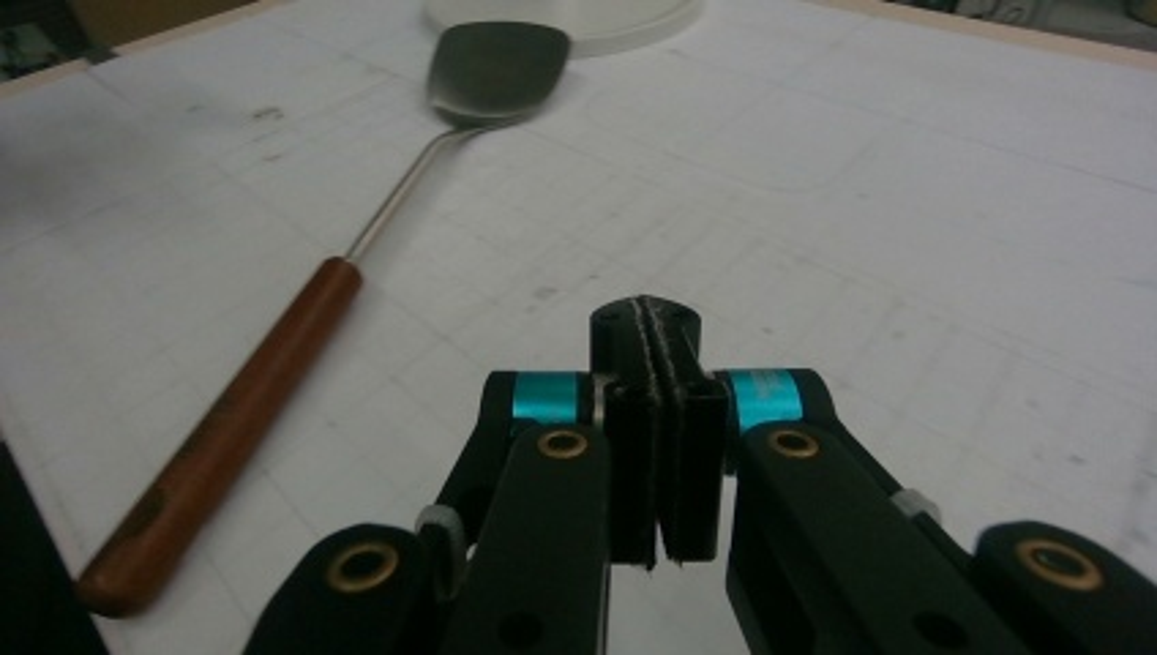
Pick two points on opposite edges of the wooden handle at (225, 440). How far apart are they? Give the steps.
Physical size: about 1.8 cm
Opposite edges: (200, 421), (248, 457)
Size in the image = sqrt((248 - 200)^2 + (457 - 421)^2) = 60 px
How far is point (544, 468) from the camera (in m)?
0.065
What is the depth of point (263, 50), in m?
0.422
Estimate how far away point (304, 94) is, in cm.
36.7
